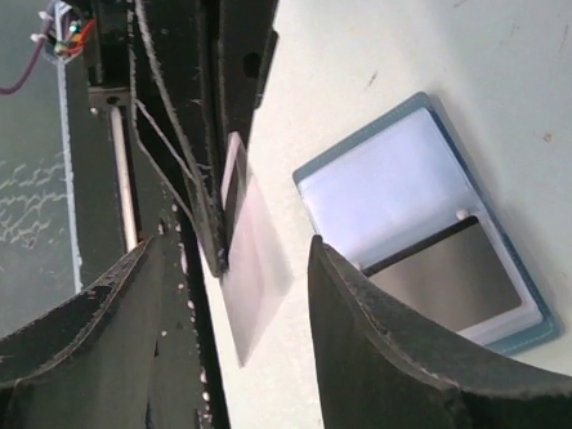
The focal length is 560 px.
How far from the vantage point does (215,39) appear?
7.45 inches

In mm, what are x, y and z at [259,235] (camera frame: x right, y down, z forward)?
(-10, 7, 195)

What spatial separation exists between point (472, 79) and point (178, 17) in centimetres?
22.0

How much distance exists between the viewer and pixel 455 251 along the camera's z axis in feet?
1.029

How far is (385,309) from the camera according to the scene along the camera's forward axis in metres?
0.100

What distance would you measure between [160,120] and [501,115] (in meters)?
0.206

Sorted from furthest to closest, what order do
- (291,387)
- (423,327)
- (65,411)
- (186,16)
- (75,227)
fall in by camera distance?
(75,227) → (291,387) → (186,16) → (423,327) → (65,411)

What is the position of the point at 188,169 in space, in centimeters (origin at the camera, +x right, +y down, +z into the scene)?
(-3.9, -1.8, 21.6)

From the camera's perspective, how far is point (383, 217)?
34.3 centimetres

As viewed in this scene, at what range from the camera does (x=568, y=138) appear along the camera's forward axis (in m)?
0.308

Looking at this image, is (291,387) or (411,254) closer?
(411,254)

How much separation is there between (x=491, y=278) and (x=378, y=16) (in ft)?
0.635

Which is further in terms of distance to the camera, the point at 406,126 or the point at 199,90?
the point at 406,126

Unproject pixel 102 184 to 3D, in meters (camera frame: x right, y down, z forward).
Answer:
(-0.169, -0.027, 0.496)

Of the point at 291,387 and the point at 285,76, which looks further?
the point at 285,76

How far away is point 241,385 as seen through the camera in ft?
1.264

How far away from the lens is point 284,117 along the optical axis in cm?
40.9

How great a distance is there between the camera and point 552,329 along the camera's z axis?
292 millimetres

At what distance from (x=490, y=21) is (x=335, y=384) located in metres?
0.297

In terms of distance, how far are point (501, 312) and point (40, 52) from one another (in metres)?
0.545

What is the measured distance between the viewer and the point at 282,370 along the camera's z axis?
14.64 inches

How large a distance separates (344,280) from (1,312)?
53.0cm

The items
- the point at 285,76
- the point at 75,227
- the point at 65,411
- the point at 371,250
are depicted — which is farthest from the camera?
the point at 75,227
